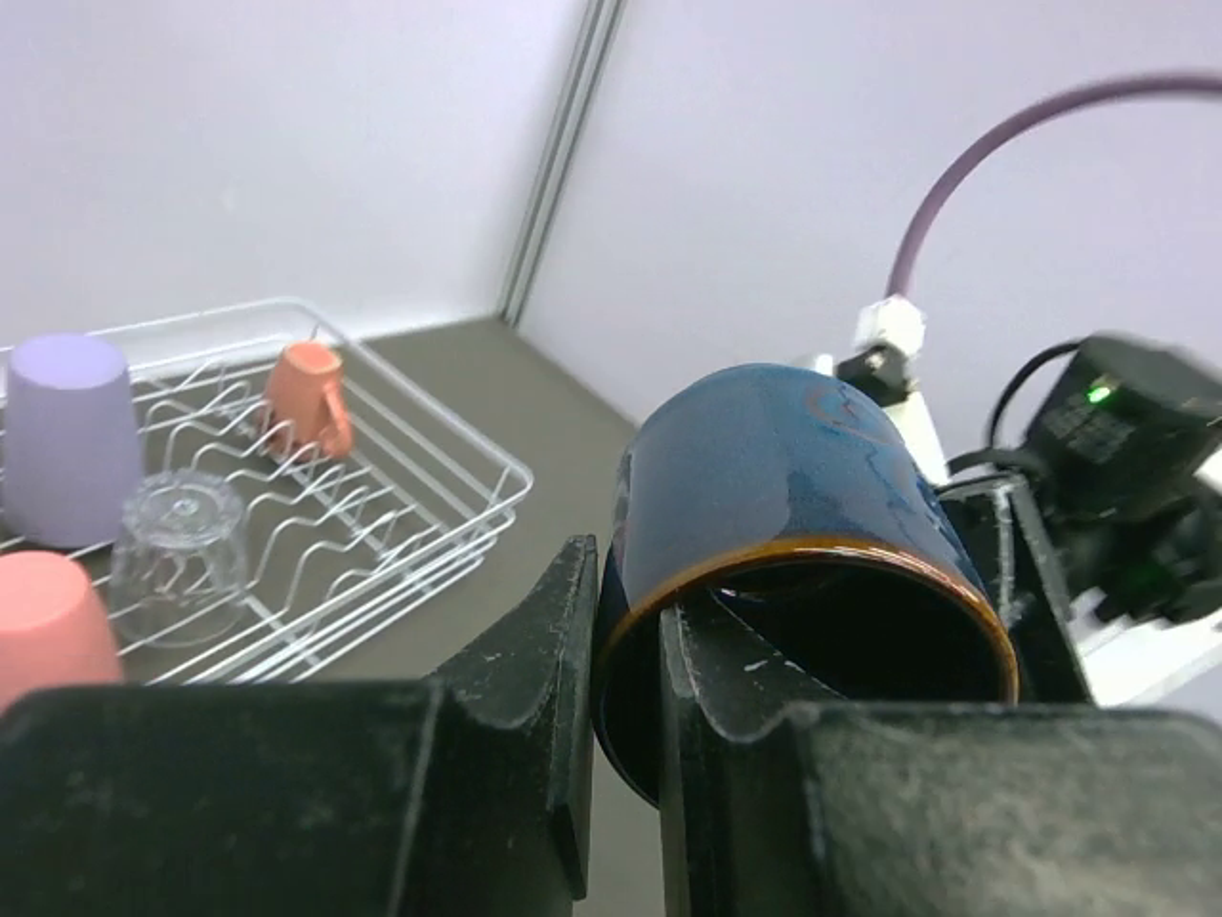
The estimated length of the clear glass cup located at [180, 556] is eleven centimetres.
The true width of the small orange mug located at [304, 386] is six centimetres.
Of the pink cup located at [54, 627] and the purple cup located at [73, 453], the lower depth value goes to the pink cup.
